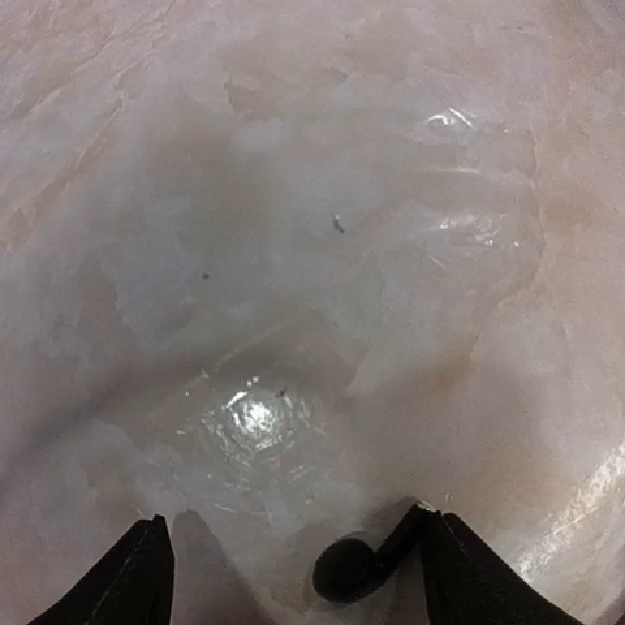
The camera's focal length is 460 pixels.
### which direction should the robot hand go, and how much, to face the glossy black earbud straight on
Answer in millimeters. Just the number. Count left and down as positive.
(-13, 10)

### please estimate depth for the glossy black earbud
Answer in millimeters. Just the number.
97

